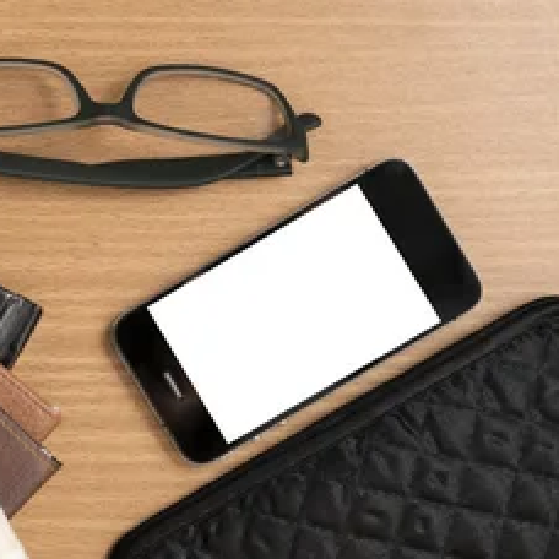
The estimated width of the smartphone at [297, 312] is 6 cm.
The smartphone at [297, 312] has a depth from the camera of 75 cm.
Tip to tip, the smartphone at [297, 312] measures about 13 cm.
